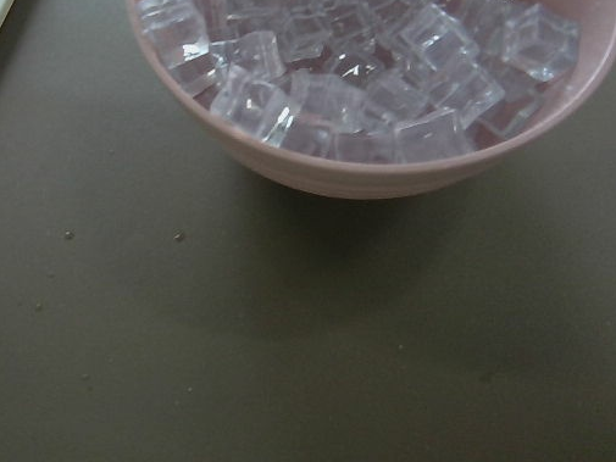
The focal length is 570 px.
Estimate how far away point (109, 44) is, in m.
0.337
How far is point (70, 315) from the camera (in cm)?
25.2
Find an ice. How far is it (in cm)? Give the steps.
Position in the image: (539, 38)
Edges: (505, 25), (576, 62)
Apparent size = sqrt((576 - 505)**2 + (62 - 25)**2) = 80 px
Real size ~ 3.3 cm
Distance from the camera = focal length * real size / apparent size = 570 * 3.3 / 80 = 23.5 cm
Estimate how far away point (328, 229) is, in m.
0.263
